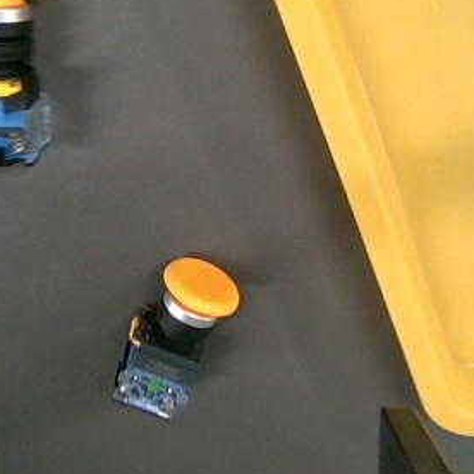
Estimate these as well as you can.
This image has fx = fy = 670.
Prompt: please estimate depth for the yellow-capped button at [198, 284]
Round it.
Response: 32cm

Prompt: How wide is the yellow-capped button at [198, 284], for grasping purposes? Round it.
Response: 4cm

